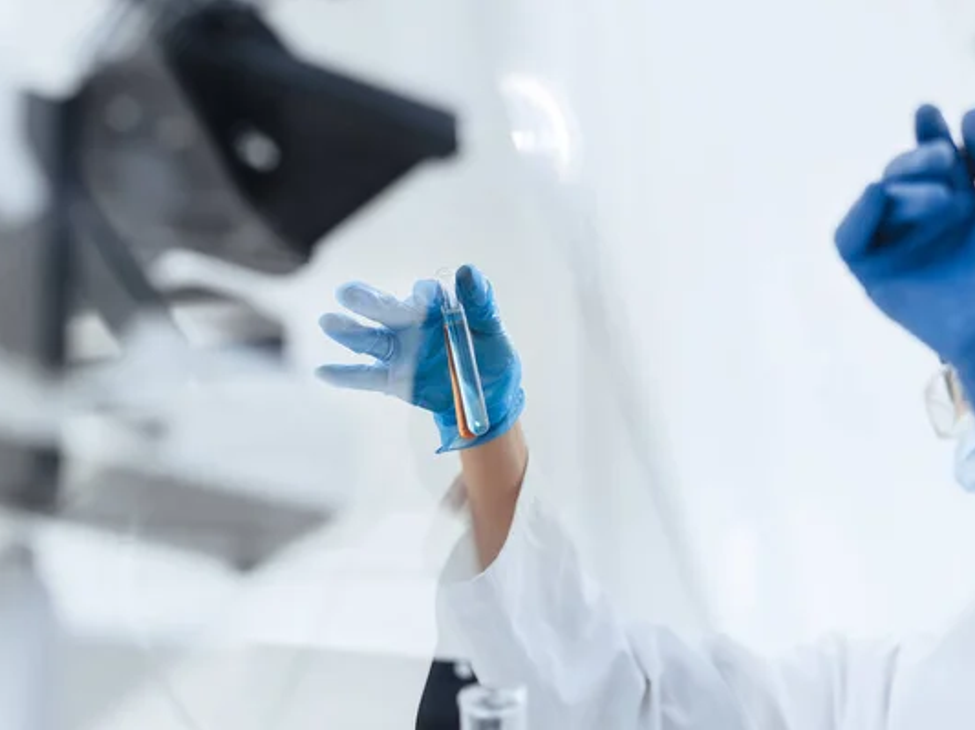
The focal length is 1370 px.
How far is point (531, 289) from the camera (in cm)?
108.3
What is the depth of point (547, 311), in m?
1.08
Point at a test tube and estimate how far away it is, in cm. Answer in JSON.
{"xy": [461, 361], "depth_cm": 89.6}
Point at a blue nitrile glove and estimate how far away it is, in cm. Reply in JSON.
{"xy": [964, 268], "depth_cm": 77.6}
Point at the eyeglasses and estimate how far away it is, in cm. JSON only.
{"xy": [946, 403], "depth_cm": 91.7}
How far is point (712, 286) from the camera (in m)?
1.09
